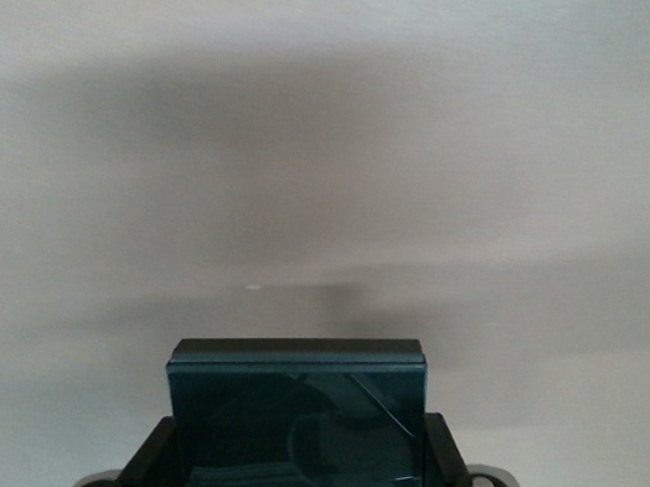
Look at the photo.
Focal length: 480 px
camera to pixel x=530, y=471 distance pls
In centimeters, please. Around 22.7 centimeters.
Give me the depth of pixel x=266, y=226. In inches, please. Roughly 7.3 inches.
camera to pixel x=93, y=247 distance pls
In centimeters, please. Close to 19.2 centimeters.
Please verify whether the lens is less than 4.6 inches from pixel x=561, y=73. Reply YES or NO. NO
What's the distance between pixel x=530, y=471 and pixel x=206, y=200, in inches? My estimate is 7.8 inches.
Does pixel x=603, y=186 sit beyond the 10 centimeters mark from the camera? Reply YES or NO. YES
